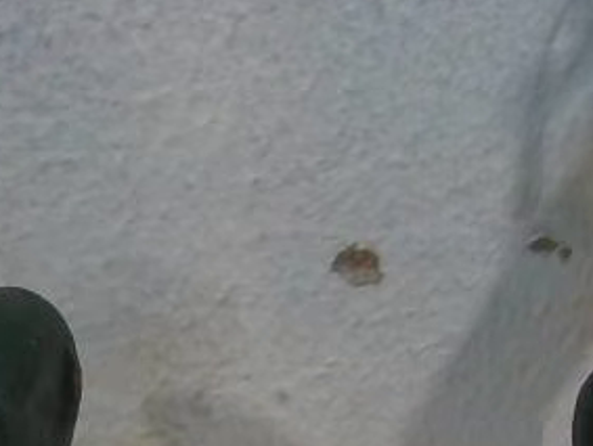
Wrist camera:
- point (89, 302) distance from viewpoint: 13 centimeters.
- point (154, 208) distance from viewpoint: 13 centimeters.
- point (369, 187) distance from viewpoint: 14 centimeters.
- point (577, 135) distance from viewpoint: 16 centimeters.
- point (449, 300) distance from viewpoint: 16 centimeters.
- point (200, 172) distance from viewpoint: 13 centimeters.
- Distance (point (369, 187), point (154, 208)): 4 centimeters.
